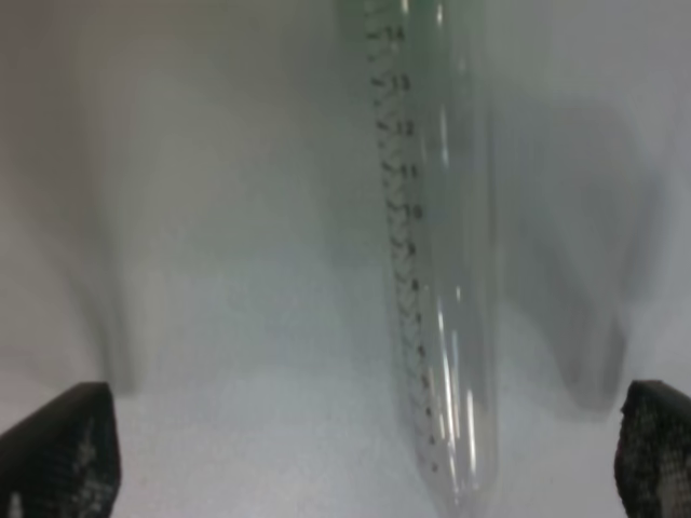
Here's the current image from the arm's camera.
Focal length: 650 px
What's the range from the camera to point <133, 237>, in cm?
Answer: Around 11.9 centimeters.
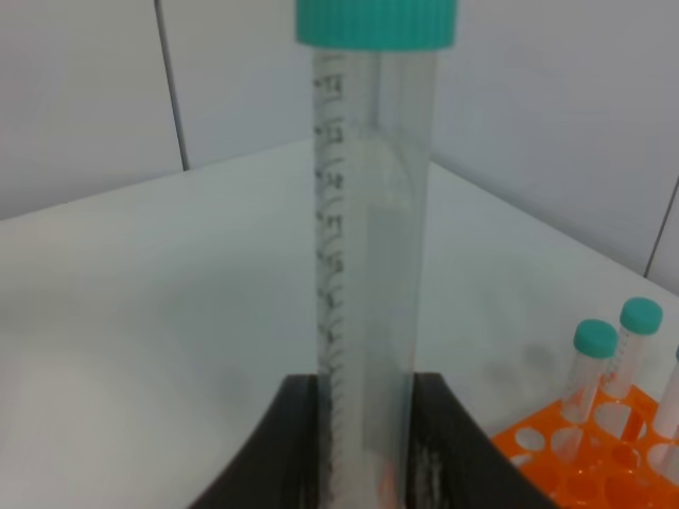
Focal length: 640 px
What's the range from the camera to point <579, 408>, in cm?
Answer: Around 37.0 centimeters.
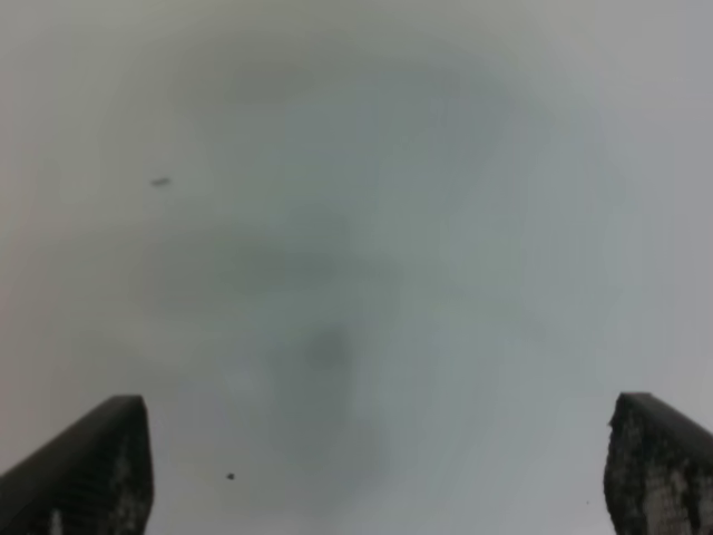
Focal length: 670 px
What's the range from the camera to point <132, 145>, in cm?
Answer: Around 29.1 centimeters.
